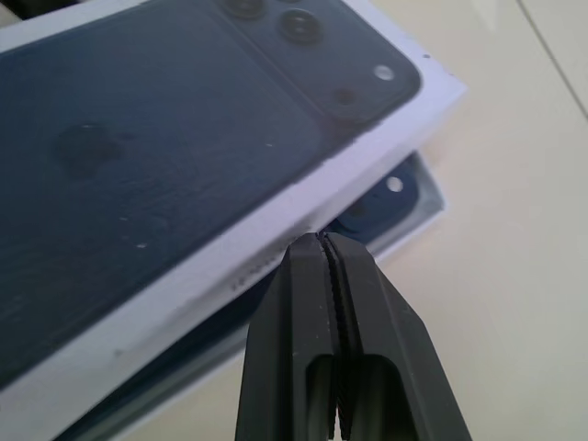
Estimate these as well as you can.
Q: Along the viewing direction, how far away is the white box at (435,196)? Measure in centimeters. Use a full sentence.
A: Along the camera's viewing axis, the white box at (435,196) is 14.6 centimeters out.
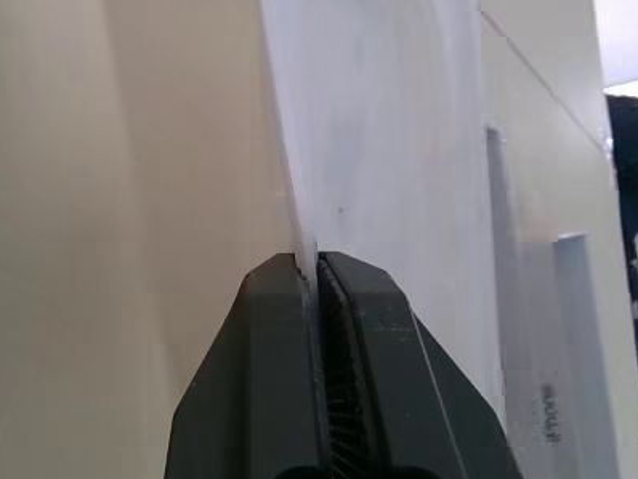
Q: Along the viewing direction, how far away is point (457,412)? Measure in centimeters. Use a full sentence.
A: Along the camera's viewing axis, point (457,412) is 6.7 centimeters out.
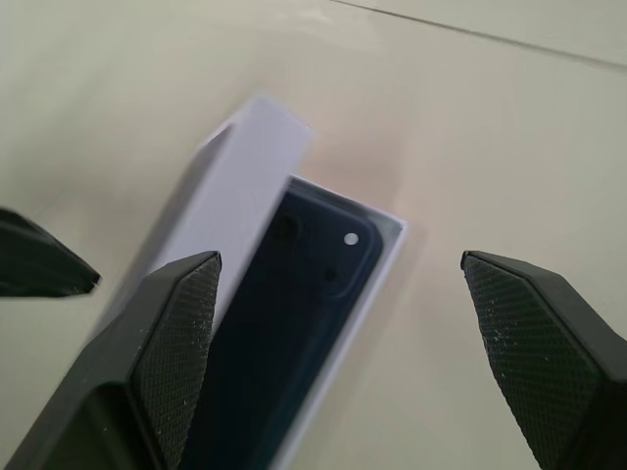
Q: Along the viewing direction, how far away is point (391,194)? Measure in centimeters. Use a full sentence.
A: Along the camera's viewing axis, point (391,194) is 19.3 centimeters out.
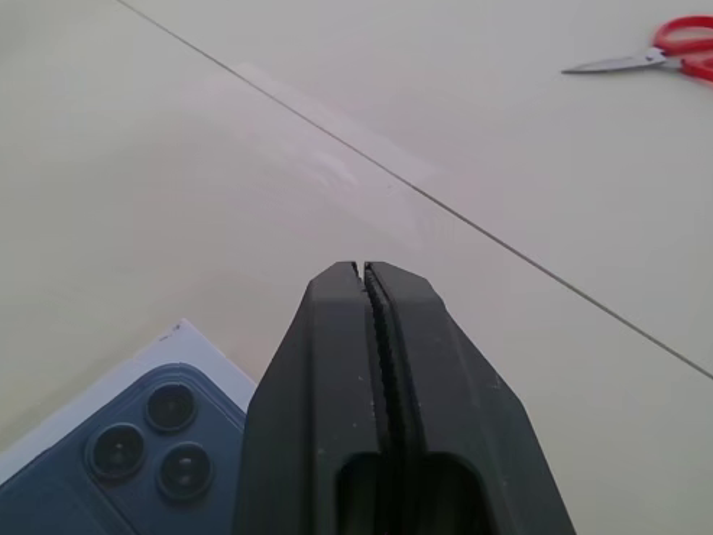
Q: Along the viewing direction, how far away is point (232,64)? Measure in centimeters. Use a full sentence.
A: Along the camera's viewing axis, point (232,64) is 32.2 centimeters out.
